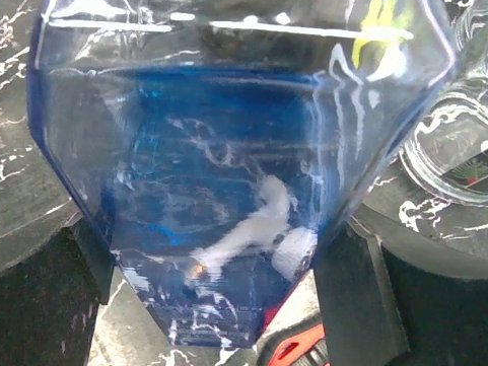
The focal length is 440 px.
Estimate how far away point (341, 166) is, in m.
0.068
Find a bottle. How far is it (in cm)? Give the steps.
Pixel: (242, 57)
Opposite edges: (29, 113), (421, 113)
Apparent span = 421 − 29 = 392 px
Real span ≈ 5.6 cm
Distance = focal length × real span ÷ apparent span = 440 × 5.6 ÷ 392 = 6.3 cm
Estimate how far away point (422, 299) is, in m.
0.064
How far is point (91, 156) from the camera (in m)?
0.068
